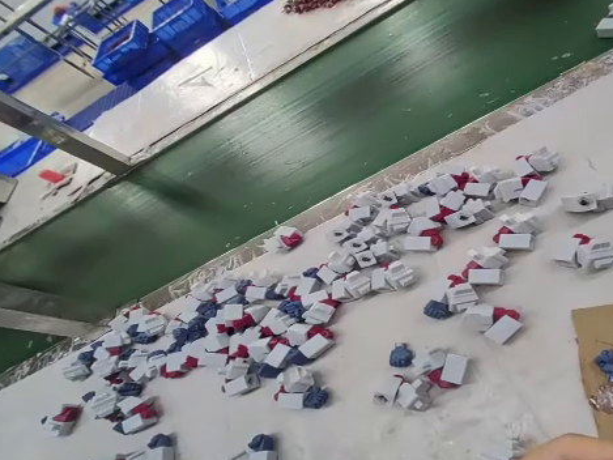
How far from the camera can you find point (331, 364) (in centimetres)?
33.3

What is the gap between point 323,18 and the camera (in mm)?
801

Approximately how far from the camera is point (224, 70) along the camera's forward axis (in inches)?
36.04

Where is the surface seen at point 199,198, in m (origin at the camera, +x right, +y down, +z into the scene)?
(-0.169, -0.066, 0.791)

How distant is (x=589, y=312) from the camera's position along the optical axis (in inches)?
8.95

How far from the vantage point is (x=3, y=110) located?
31.23 inches

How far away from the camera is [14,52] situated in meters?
6.51

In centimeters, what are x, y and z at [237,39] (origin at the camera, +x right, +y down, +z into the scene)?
(-12.8, -53.8, 101.8)

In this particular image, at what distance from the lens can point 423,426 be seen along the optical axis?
9.97 inches

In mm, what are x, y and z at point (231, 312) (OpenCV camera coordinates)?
(-64, 103, 406)

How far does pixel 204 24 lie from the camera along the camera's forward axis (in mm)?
3315

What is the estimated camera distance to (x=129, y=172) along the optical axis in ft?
2.92
